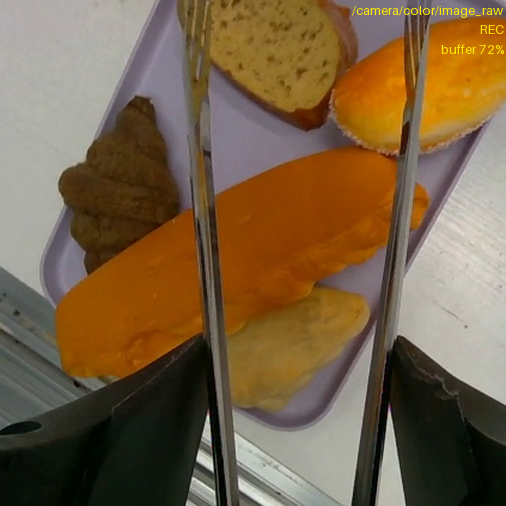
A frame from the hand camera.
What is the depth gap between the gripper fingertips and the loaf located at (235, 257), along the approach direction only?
9.2cm

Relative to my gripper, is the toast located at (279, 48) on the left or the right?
left

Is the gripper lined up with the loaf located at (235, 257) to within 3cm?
no

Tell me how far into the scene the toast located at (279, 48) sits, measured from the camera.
28.1cm

